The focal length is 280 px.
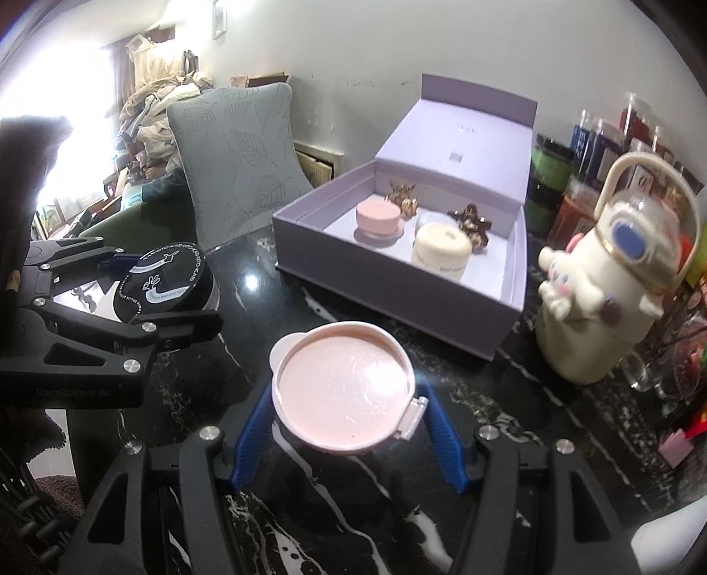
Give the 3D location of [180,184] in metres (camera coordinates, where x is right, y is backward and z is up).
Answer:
(-0.554, -0.734, 0.345)

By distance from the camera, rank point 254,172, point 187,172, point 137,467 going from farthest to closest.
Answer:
1. point 254,172
2. point 187,172
3. point 137,467

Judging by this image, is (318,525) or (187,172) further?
(187,172)

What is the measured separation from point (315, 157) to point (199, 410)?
3.319 ft

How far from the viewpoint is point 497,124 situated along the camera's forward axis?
1.248 feet

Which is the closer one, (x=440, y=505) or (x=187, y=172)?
(x=440, y=505)

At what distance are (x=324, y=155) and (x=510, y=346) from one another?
0.934m

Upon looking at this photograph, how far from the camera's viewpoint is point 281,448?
0.150 m

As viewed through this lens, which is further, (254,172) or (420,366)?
(254,172)

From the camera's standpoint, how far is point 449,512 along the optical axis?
0.121 metres

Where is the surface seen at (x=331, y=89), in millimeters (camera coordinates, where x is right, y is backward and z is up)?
(-71, -770, 674)

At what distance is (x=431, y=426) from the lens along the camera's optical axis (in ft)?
0.315

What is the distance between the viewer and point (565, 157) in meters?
0.290

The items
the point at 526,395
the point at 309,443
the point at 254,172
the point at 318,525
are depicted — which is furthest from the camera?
the point at 254,172

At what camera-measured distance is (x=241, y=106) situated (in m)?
0.715

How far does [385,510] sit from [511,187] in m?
0.389

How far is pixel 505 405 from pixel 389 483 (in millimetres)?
106

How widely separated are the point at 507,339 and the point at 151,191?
1013 millimetres

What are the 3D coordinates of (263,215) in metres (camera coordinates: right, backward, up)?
(-0.285, -0.839, 0.231)

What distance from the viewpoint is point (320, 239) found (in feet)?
0.741

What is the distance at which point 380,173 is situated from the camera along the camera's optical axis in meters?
0.394

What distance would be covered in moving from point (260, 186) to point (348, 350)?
32.74 inches

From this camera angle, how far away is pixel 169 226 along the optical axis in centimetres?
81.4
